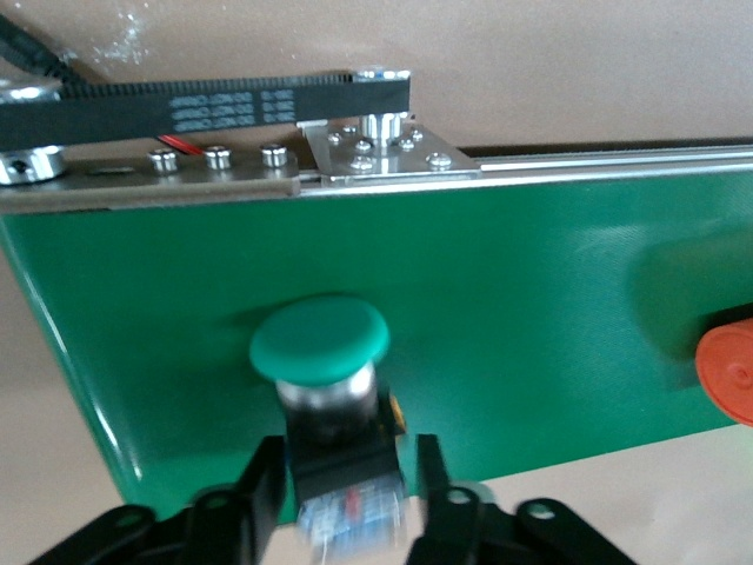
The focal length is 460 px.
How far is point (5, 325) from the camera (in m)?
0.195
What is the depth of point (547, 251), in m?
0.156
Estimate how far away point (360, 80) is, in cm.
14.5
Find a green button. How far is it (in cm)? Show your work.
Pixel: (314, 341)
Opposite edges: (253, 363), (383, 319)
Apparent size = √((383 − 253)² + (363 − 319)²) = 137 px
True size ≈ 4.1 cm
Depth = focal length × true size / apparent size = 460 × 4.1 / 137 = 13.8 cm
